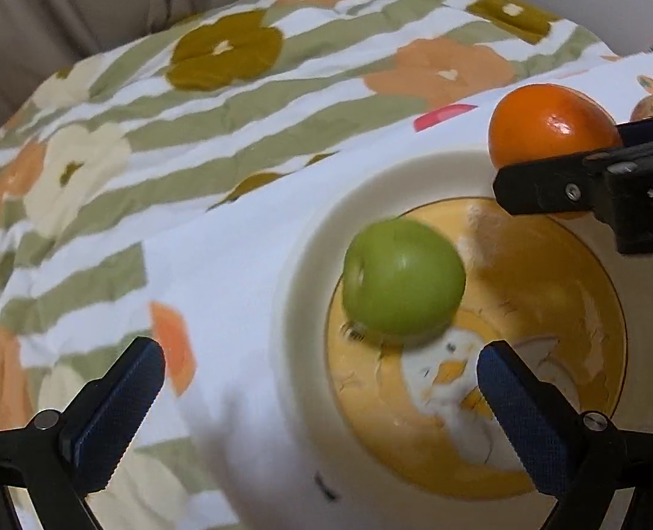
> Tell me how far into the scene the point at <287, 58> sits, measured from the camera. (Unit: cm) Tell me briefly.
In camera coordinates, the point at <287, 58> has a depth of 62.8cm.
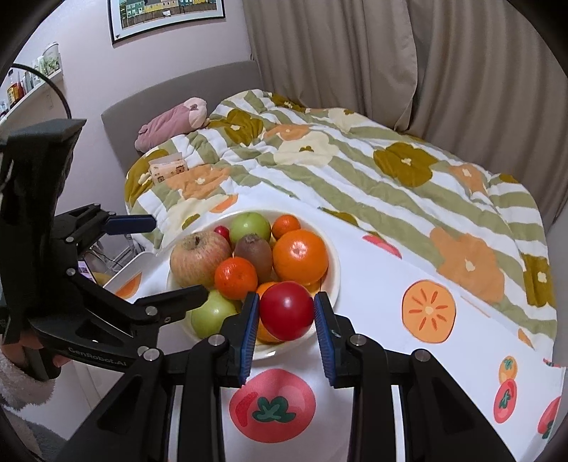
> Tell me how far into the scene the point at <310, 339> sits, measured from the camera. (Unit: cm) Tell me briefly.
In camera coordinates, the point at <310, 339> has a depth of 20.8cm.
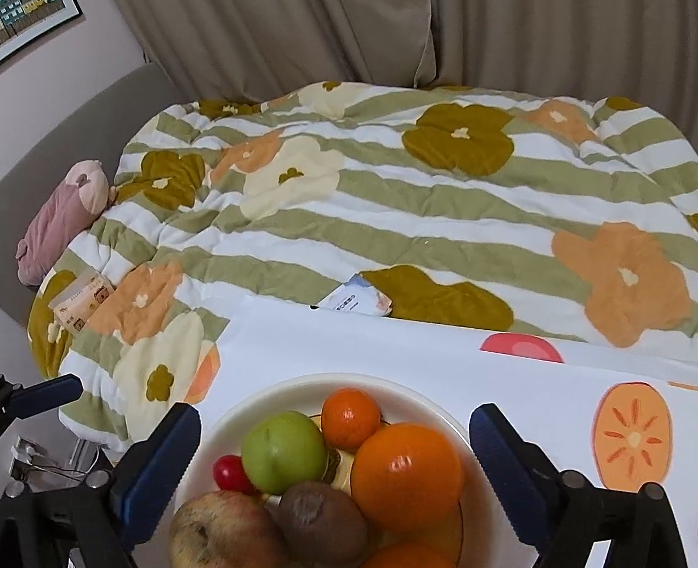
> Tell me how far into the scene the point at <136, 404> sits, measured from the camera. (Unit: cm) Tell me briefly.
In camera coordinates, the point at <136, 404> has a depth of 48.6cm.
